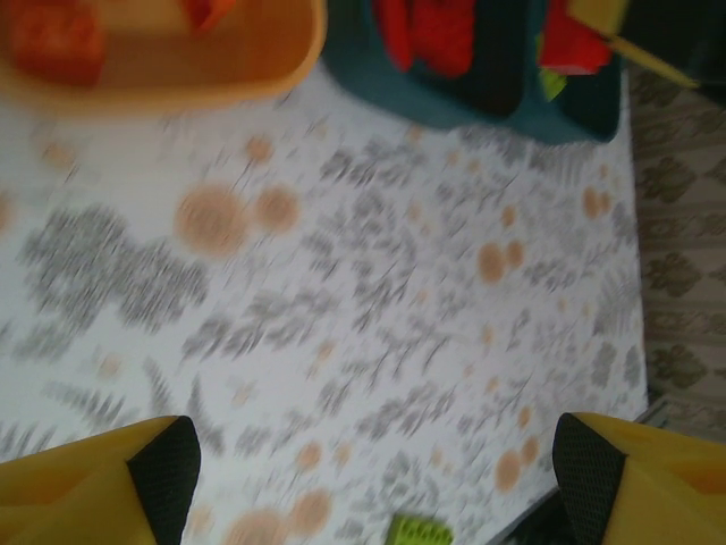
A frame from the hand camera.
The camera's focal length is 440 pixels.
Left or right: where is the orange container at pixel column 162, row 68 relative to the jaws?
left
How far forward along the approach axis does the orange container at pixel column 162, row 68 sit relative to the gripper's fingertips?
7.4 in
